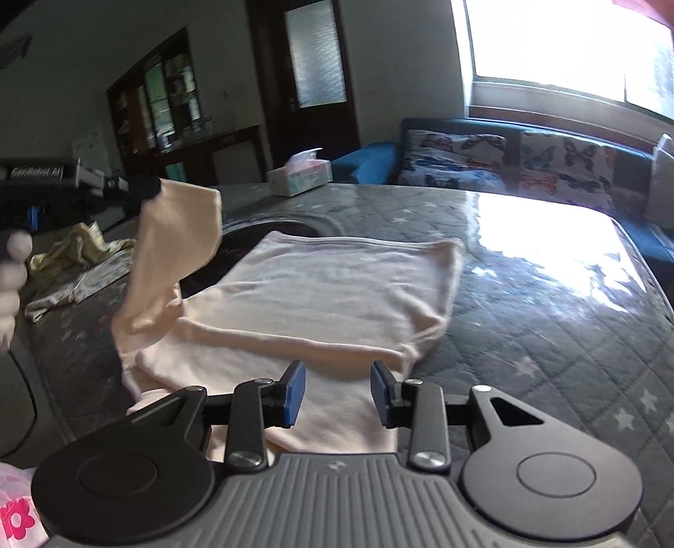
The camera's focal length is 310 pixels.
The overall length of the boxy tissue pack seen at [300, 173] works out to 0.152 meters.
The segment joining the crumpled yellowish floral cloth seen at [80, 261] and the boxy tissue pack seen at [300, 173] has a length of 0.527 meters.
